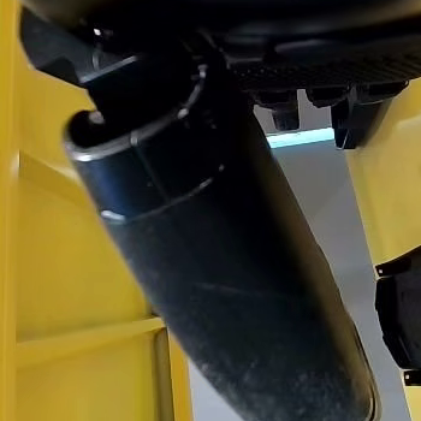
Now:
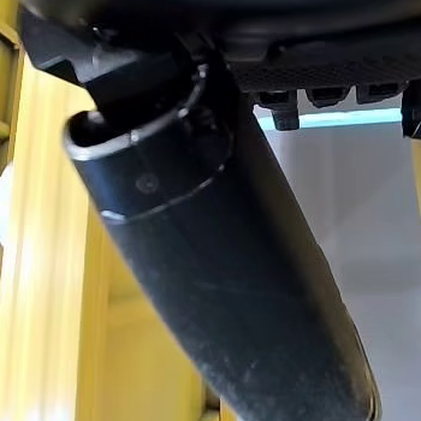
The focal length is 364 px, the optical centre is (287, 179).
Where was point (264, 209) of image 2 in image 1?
on the gripper
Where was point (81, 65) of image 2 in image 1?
on the gripper
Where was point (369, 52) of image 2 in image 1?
on the gripper
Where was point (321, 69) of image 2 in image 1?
on the gripper
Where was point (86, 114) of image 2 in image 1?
on the gripper
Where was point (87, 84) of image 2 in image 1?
on the gripper
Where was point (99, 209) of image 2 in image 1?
on the gripper
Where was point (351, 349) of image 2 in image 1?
on the gripper
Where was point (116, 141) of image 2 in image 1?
on the gripper
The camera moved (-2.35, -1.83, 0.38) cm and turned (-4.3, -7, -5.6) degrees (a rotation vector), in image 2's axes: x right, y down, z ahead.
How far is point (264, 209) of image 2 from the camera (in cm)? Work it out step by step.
Same point in image 1: it moves with the camera, so can't triangulate
Depth ≈ 6.6 cm
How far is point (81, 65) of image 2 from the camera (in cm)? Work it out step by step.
Same point in image 1: it moves with the camera, so can't triangulate
Depth ≈ 5.6 cm
